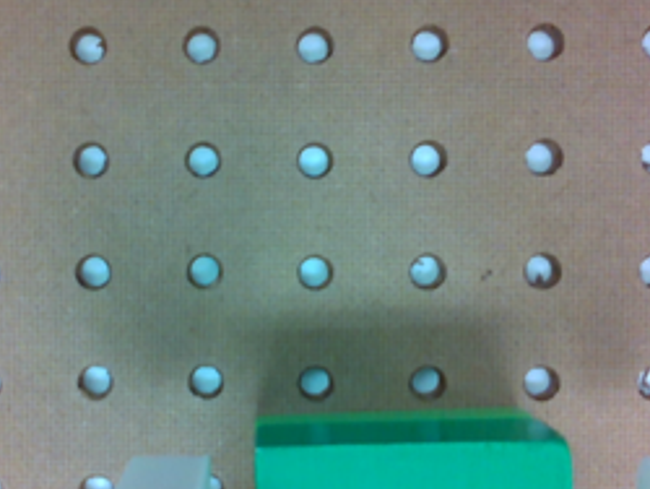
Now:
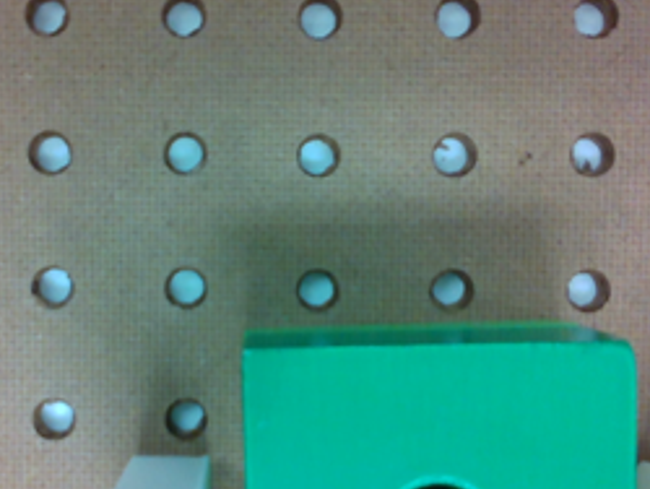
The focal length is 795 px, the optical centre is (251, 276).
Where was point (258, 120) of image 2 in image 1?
[265, 244]
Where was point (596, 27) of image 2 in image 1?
[545, 165]
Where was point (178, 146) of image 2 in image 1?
[198, 265]
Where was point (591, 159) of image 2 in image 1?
[543, 273]
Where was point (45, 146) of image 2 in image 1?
[88, 265]
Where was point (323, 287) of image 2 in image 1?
[321, 379]
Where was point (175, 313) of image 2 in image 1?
[197, 403]
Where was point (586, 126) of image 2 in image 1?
[536, 248]
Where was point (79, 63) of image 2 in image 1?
[117, 199]
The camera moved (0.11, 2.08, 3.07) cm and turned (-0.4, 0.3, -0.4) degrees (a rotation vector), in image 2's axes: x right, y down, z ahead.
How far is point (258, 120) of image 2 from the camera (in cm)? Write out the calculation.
In image 1: (265, 244)
Lens distortion: small
Without the rotation = (265, 244) rotated by (0.4, -0.3, 0.4) degrees = (261, 239)
Disparity in y = 239 - 120 = 119 px
Pixels from centre = 239 - 276 = -37 px
Depth = (focal length · move down - pixels from centre · move ahead) / disparity = (795 · 2.08 - (-37) · 3.07) / 119 = (1653.6 - (-113.59)) / 119 = 1767.19 / 119 = 14.9 cm
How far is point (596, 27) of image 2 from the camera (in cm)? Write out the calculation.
In image 1: (545, 165)
Lens distortion: small
Without the rotation = (545, 165) rotated by (0.4, -0.3, 0.4) degrees = (541, 162)
Disparity in y = 162 - 27 = 135 px
Pixels from centre = 162 - 276 = -114 px
Depth = (focal length · move down - pixels from centre · move ahead) / disparity = (795 · 2.08 - (-114) · 3.07) / 135 = (1653.6 - (-349.98)) / 135 = 2003.58 / 135 = 14.8 cm
